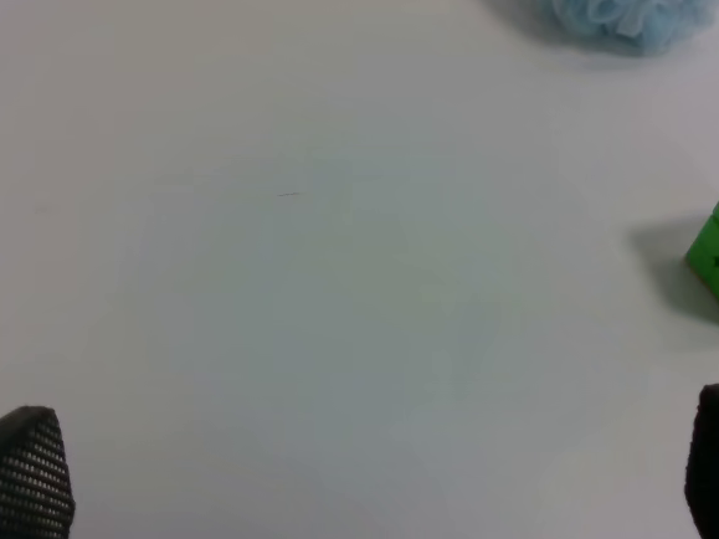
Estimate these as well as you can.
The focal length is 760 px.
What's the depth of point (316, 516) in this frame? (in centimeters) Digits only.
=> 35.6
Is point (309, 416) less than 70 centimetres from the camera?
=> yes
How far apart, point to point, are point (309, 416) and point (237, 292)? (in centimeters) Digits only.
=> 8.4
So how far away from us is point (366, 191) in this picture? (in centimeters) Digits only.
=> 46.3
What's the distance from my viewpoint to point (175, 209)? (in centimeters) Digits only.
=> 45.2
